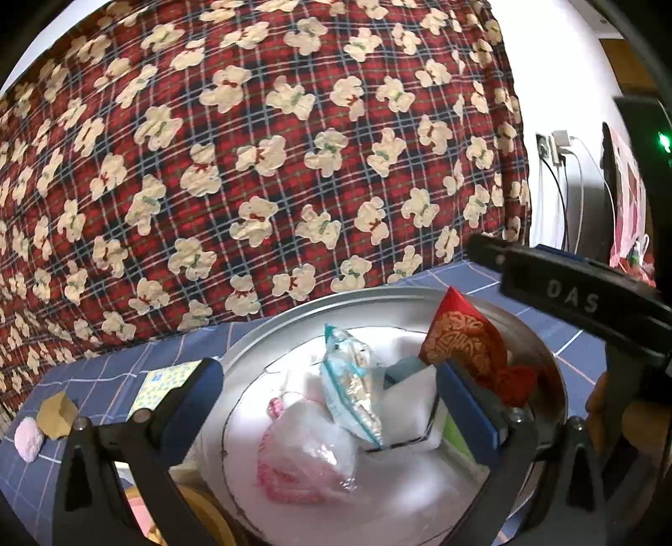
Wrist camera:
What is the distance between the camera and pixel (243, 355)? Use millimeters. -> 227 millimeters
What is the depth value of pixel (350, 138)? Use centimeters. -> 34.9 centimeters
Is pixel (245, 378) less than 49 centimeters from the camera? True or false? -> true
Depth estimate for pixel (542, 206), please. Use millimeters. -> 508 millimeters
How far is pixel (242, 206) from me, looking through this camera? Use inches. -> 13.4 inches
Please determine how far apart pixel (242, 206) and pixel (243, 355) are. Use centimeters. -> 21.6 centimeters
